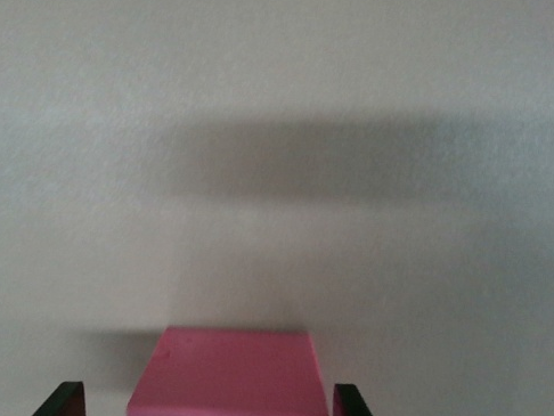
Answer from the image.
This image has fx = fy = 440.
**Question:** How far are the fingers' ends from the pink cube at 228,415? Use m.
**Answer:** Close to 0.041 metres.

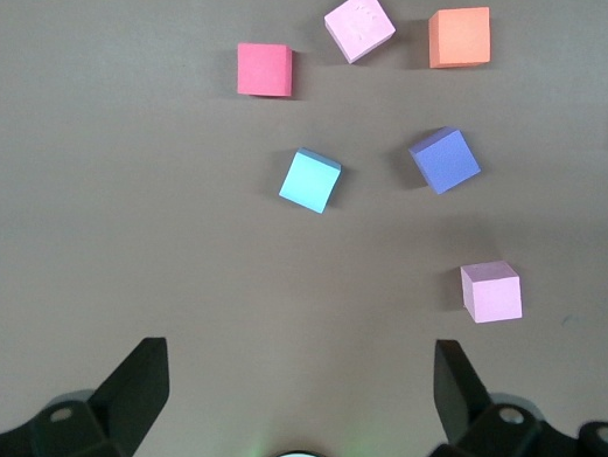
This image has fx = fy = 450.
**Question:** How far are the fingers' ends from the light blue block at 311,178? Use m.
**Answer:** Close to 0.416 metres.

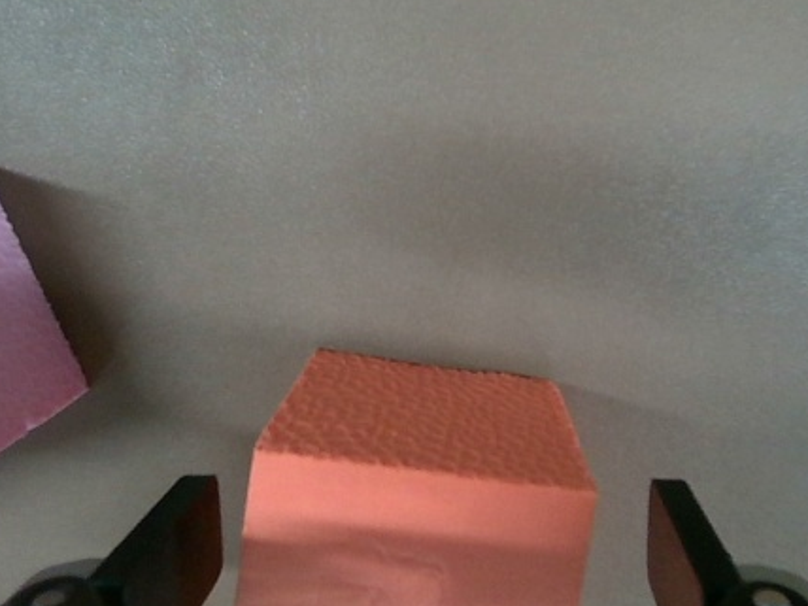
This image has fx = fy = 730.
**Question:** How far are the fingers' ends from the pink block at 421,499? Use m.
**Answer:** Close to 0.046 metres.

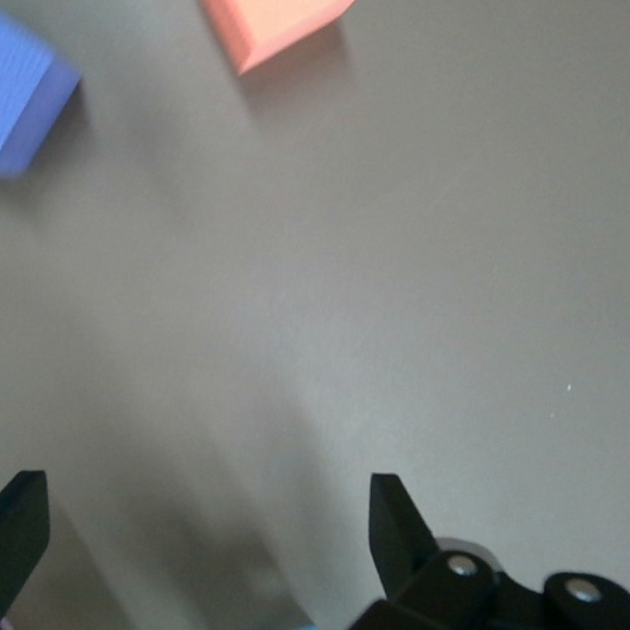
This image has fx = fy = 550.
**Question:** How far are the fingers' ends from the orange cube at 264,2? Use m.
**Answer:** Close to 0.205 metres.

